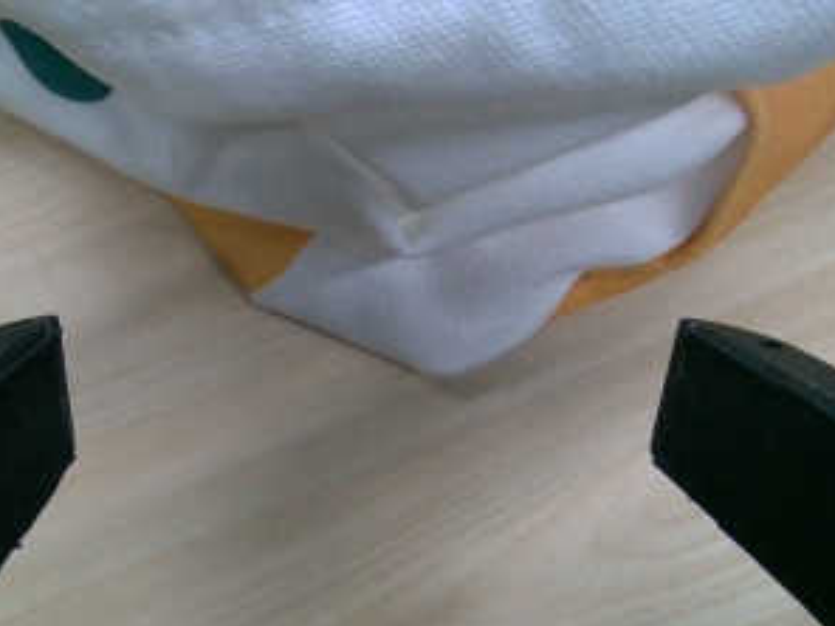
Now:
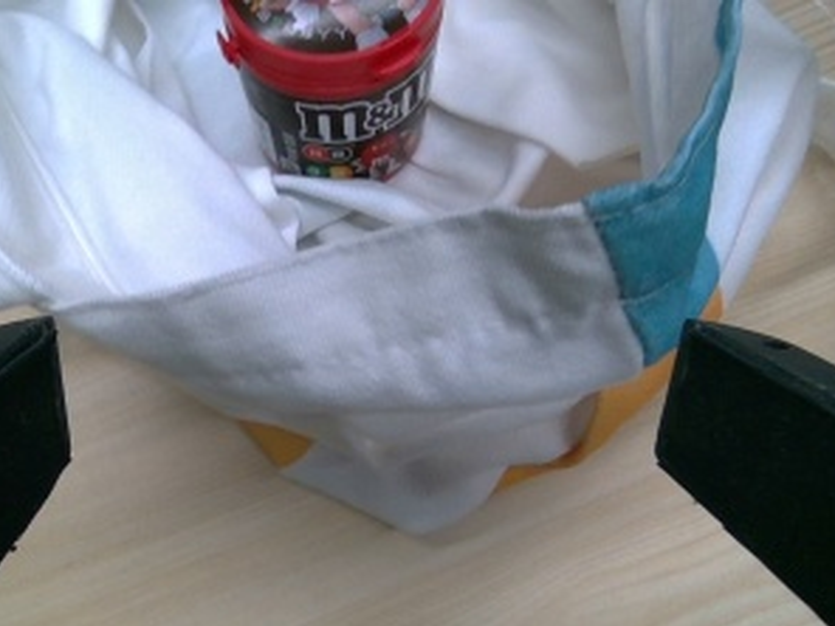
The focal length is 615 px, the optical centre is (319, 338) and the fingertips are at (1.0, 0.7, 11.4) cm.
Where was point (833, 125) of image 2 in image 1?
out of view
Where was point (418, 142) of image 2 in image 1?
out of view
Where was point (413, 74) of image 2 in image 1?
out of view
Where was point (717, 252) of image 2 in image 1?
out of view
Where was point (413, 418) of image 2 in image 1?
[482, 158]
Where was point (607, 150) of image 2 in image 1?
out of view
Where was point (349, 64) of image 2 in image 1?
out of view
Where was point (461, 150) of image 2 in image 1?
out of view
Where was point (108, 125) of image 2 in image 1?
out of view
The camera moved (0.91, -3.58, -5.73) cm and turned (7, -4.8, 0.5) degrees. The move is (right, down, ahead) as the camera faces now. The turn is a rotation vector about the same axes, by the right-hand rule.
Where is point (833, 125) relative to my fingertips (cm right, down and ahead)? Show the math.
Same point in image 1: out of view, so can't triangulate
Depth by eye ≈ 20.9 cm
Right of the camera ≈ 17.7 cm
Down from the camera ≈ -7.3 cm
From the fingertips = (right, down, depth) − fingertips = (17.7, -7.3, 20.9) − (1.0, 0.7, 11.4) = (16.7, -8.0, 9.5) cm
Would closing now pinch that exact spot? no
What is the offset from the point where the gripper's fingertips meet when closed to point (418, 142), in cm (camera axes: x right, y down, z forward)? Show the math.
Same point in image 1: out of view, so can't triangulate
Depth by eye ≈ 22.2 cm
Right of the camera = (x − centre x) × depth / focal length = (418 − 319) × 22.2 / 615 = 3.6 cm
Down from the camera = (y − centre y) × depth / focal length = (142 − 338) × 22.2 / 615 = -7.1 cm
From the fingertips = (right, down, depth) − fingertips = (3.6, -7.1, 22.2) − (1.0, 0.7, 11.4) = (2.6, -7.8, 10.8) cm
Would closing now pinch that exact spot? no
